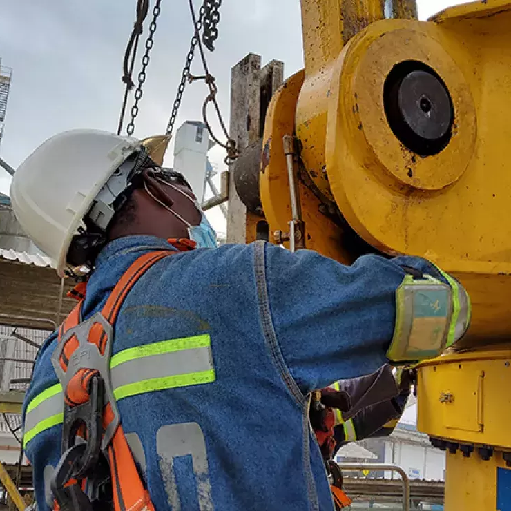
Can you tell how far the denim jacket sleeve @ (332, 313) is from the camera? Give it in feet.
About 3.7ft.

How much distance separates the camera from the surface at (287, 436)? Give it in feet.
About 3.8ft.

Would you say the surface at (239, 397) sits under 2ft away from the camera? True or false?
False.

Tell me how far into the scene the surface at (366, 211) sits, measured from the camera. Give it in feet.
About 4.5ft.

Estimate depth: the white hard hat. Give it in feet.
About 4.9ft.

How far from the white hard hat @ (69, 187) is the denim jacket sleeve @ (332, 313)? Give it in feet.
About 2.1ft.

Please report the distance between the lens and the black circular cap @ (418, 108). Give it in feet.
About 4.7ft.

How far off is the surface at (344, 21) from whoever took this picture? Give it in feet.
About 5.2ft.

